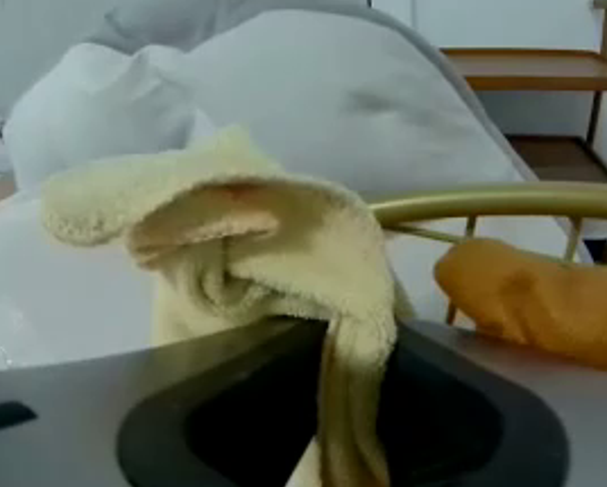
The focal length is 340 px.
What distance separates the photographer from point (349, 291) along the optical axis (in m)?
0.10

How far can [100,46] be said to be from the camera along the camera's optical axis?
0.941ft

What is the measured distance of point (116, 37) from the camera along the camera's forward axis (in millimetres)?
287

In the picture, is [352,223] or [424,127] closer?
[352,223]

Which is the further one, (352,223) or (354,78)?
(354,78)

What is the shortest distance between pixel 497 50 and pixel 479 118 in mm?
568

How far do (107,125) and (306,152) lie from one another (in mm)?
206

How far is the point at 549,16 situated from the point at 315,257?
2.677 feet

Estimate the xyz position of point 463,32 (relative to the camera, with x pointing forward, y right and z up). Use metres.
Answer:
(0.601, 0.352, 0.456)

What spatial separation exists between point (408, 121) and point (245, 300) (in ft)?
0.50

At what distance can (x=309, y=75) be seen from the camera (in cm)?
20.3

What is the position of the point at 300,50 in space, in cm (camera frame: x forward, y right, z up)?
(20.3, -0.5, 12.6)

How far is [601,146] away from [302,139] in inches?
34.76

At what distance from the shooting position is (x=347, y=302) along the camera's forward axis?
0.10m

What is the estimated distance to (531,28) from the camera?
53.9cm

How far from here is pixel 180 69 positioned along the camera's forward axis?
0.25 metres

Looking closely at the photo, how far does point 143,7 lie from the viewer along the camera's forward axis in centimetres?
29.5

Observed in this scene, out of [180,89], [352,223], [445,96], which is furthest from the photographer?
[180,89]

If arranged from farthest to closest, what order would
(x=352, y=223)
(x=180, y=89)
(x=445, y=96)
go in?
(x=180, y=89) > (x=445, y=96) > (x=352, y=223)

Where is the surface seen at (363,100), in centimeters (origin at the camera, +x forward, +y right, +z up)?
(19.7, 3.7, 8.8)

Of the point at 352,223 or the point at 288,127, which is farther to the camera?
the point at 288,127

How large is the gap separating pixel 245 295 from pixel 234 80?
0.17m

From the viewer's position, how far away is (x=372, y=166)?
0.21 metres
